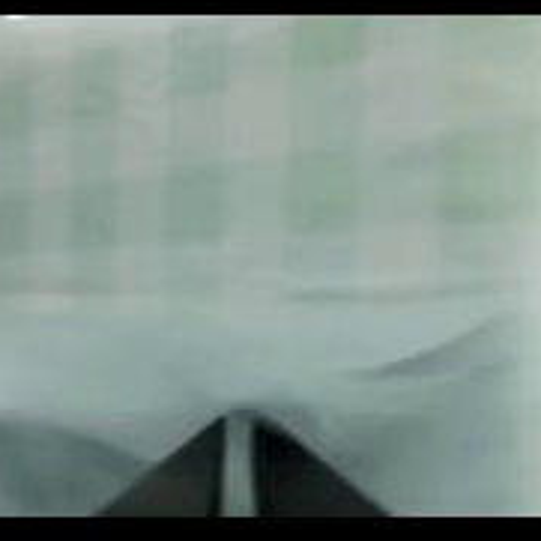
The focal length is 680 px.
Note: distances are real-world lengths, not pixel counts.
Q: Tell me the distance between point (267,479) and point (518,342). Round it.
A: Around 17 cm
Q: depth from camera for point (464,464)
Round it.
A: Around 30 cm
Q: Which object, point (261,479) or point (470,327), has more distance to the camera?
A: Point (470,327)
